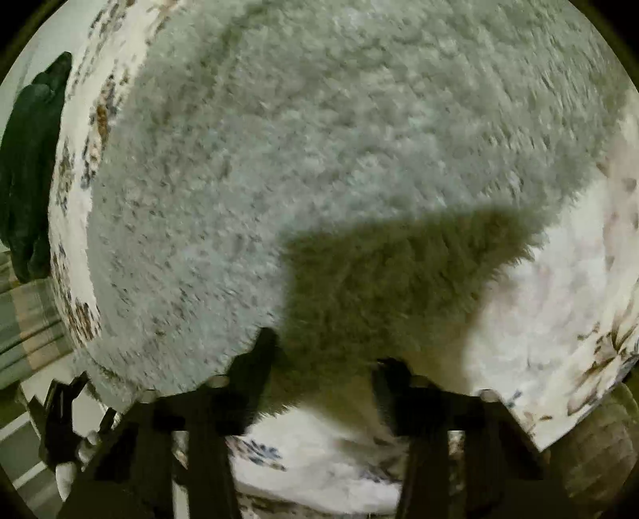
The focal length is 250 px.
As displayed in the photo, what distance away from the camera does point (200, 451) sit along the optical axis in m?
0.044

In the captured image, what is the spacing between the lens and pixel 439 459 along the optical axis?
4.2 centimetres

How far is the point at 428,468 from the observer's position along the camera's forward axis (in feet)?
0.133

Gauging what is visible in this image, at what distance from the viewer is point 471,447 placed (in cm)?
4.6

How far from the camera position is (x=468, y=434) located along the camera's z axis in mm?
51
